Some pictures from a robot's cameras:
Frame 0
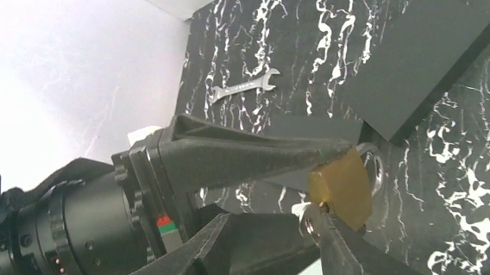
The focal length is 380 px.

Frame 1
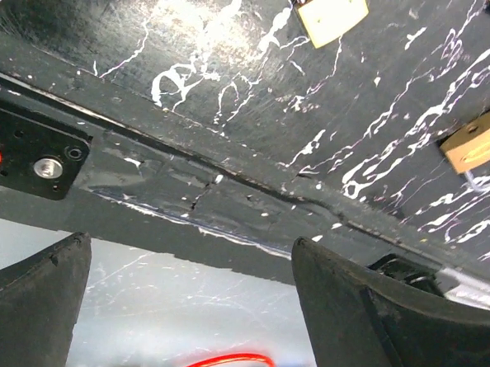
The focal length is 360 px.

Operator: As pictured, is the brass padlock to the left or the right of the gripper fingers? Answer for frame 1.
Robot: right
